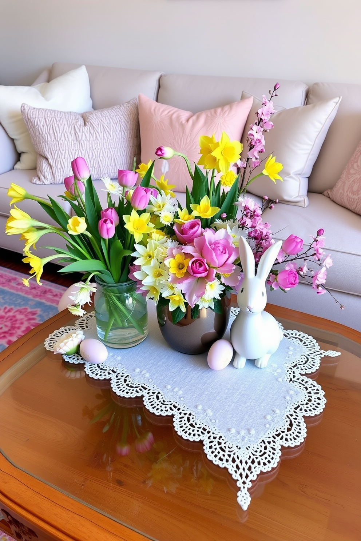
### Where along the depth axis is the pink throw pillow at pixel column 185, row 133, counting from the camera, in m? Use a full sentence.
The pink throw pillow at pixel column 185, row 133 is at a depth of 2.109 meters.

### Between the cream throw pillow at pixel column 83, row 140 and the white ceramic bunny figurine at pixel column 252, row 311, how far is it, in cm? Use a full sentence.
A straight line from the white ceramic bunny figurine at pixel column 252, row 311 to the cream throw pillow at pixel column 83, row 140 would be 127.1 centimeters long.

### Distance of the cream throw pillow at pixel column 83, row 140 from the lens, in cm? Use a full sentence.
Measured from the camera, the cream throw pillow at pixel column 83, row 140 is 220.2 centimeters away.

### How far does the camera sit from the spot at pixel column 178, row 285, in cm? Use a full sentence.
The range from the camera to the spot at pixel column 178, row 285 is 114.5 centimeters.

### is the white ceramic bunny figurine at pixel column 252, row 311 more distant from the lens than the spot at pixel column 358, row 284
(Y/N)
N.

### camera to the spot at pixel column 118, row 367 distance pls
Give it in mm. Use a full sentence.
From the viewpoint of this photo, the spot at pixel column 118, row 367 is 1295 millimeters away.

